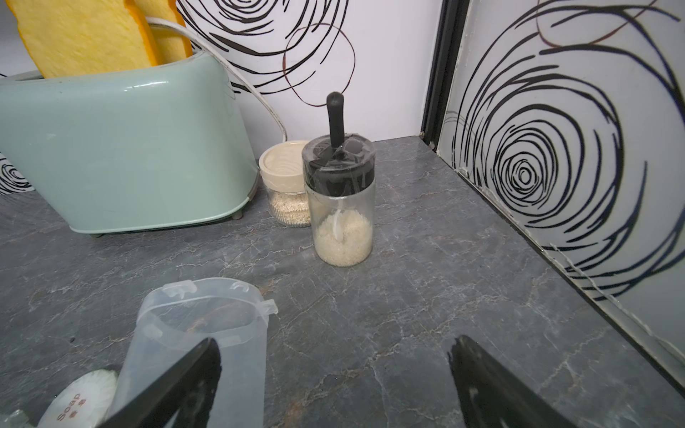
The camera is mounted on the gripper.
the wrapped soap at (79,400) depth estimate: 17 cm.
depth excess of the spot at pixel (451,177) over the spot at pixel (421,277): 12 cm.
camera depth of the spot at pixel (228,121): 27 cm.
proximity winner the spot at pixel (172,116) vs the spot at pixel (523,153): The spot at pixel (172,116).
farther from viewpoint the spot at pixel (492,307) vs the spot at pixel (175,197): The spot at pixel (175,197).
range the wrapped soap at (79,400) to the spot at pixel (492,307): 32 cm.
